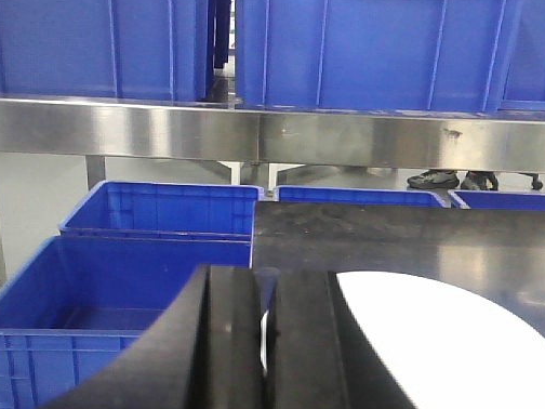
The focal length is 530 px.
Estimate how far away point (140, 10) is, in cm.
60.5
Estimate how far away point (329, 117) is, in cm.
59.3
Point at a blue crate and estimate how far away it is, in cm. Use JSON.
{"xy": [334, 37], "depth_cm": 62.7}
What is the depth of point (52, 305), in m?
1.115
